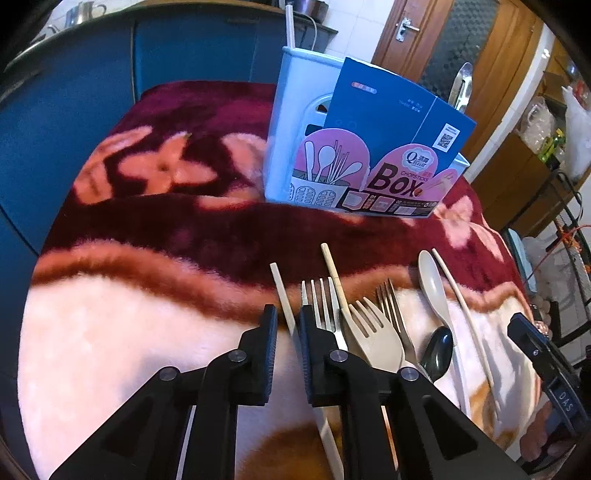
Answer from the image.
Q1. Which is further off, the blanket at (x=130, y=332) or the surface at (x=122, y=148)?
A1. the surface at (x=122, y=148)

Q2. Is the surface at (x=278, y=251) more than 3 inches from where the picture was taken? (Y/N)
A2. Y

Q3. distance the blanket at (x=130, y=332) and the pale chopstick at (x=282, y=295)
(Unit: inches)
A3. 3.7 inches

